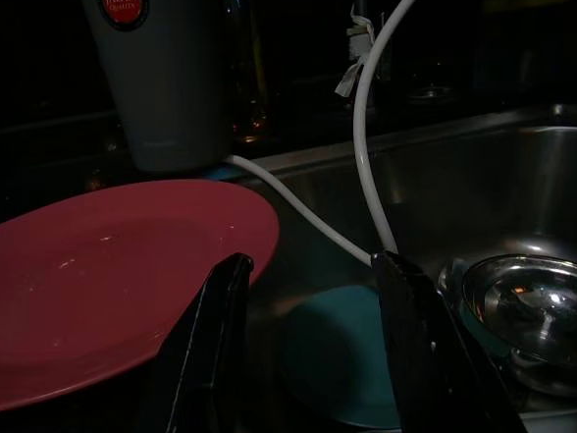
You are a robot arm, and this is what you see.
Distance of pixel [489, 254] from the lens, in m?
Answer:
0.560 meters
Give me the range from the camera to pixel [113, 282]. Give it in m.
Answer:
0.245 meters
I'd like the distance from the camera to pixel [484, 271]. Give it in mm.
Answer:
461 millimeters
